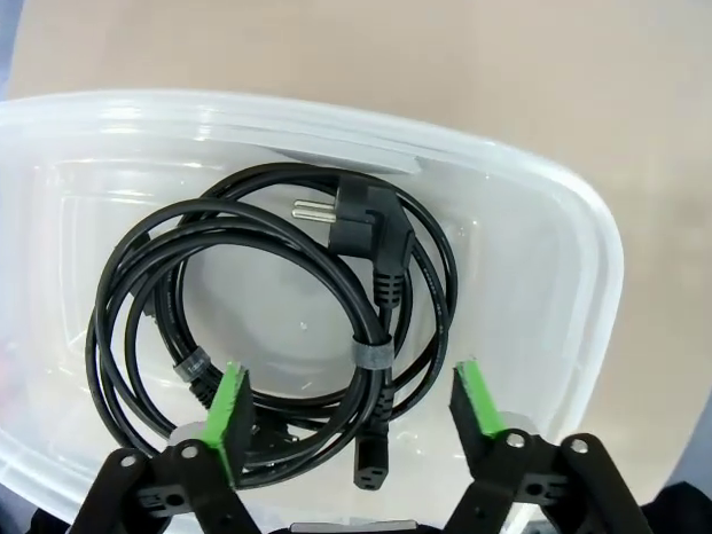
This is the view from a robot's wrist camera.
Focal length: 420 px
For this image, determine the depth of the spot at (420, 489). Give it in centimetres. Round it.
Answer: 28
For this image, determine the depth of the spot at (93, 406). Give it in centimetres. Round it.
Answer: 24
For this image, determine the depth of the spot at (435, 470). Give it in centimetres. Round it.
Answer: 27
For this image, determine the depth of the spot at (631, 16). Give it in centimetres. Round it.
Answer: 19
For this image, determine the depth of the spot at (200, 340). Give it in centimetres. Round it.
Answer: 25
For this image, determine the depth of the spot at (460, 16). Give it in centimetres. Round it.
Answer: 20
